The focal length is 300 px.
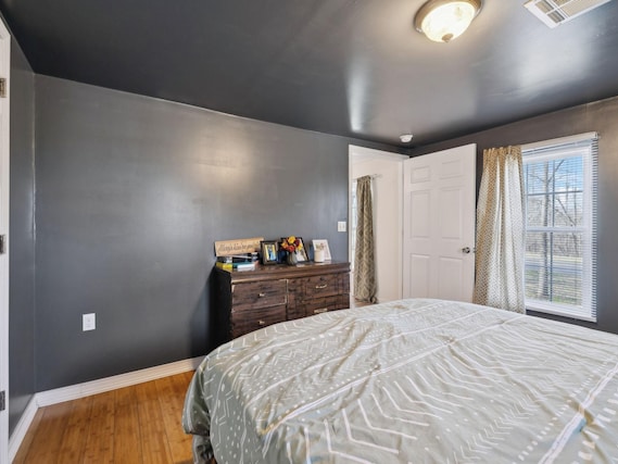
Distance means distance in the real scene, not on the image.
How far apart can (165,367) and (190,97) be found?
2177 mm

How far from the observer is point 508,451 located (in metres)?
0.67

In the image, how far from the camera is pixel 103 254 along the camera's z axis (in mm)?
2205

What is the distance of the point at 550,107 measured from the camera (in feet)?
8.67

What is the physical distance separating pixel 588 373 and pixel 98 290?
2727 mm

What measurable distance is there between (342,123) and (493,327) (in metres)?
2.23

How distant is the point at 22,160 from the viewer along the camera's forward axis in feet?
5.75

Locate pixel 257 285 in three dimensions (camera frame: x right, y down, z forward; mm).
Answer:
(-409, 425, 2410)

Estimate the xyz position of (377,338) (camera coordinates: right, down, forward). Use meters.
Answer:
(0.29, 0.46, 1.31)

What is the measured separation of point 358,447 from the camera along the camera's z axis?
672mm

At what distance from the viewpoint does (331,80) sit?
2.13m

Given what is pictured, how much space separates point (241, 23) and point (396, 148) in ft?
9.26

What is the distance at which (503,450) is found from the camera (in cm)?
67

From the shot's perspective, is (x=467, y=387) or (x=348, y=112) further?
(x=348, y=112)

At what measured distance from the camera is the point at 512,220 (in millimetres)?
2929

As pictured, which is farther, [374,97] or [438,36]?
[374,97]

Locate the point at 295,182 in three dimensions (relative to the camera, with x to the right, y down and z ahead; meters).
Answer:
(-0.14, -0.52, 3.14)

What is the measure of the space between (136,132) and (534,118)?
3.49m

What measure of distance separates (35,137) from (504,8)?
2810 millimetres

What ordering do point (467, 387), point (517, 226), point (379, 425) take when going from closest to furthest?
point (379, 425), point (467, 387), point (517, 226)

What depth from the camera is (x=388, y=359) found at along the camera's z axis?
1105mm

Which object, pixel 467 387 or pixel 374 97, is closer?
pixel 467 387

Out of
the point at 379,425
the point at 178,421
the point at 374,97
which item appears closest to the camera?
the point at 379,425
